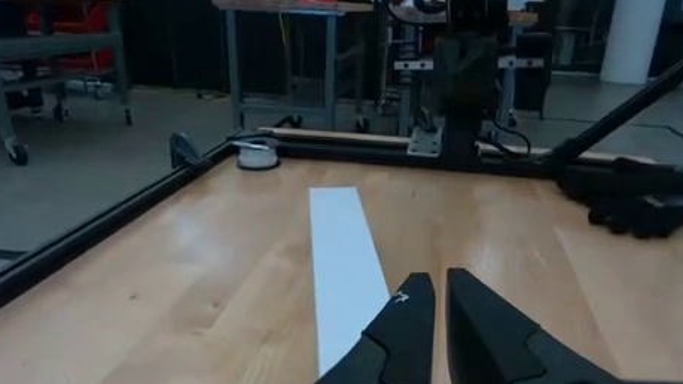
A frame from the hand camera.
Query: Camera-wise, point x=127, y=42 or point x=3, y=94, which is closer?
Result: Of point x=127, y=42 and point x=3, y=94, the one in front from the camera's view is point x=3, y=94.
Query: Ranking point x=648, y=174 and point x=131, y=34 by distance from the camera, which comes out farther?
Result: From the camera's viewpoint, the farther of point x=648, y=174 and point x=131, y=34 is point x=131, y=34.
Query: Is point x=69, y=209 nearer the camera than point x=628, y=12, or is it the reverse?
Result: Depth-wise, of point x=69, y=209 and point x=628, y=12, the nearer is point x=69, y=209.
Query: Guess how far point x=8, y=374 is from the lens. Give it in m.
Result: From the viewpoint of this photo, point x=8, y=374 is 0.34 metres away.
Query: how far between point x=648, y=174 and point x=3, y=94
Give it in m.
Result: The Euclidean distance from point x=648, y=174 to point x=3, y=94 measures 3.60 metres.
